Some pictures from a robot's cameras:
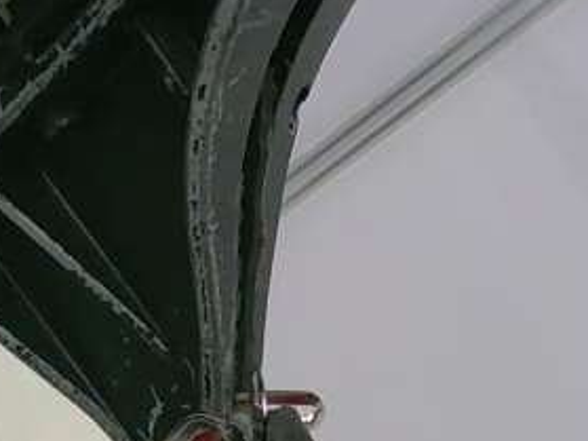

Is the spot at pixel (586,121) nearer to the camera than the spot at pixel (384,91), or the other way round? The spot at pixel (586,121)
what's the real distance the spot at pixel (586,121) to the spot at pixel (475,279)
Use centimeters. Approximately 18.2 cm
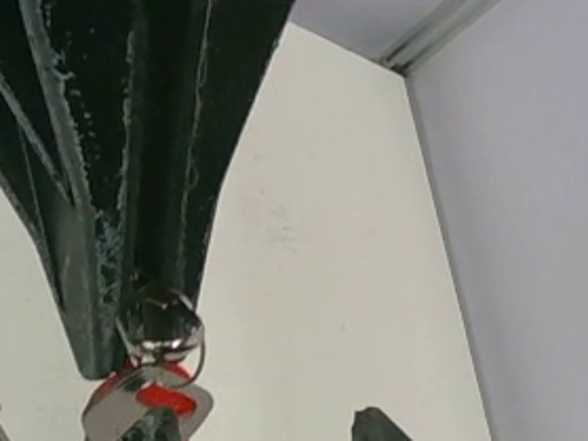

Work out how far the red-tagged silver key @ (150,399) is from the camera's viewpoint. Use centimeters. Approximately 14.8 cm
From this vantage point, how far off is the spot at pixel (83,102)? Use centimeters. Approximately 12.1 cm
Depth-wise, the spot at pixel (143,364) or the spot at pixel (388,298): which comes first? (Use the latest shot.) The spot at pixel (143,364)
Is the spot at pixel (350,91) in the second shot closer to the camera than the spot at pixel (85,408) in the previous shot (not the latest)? No
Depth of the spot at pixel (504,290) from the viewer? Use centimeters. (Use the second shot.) Approximately 83.5 cm
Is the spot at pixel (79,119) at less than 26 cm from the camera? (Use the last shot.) Yes
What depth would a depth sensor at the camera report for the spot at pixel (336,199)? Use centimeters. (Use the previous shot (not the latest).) Approximately 93.0 cm
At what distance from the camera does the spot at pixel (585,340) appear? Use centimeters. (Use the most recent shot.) Approximately 75.5 cm
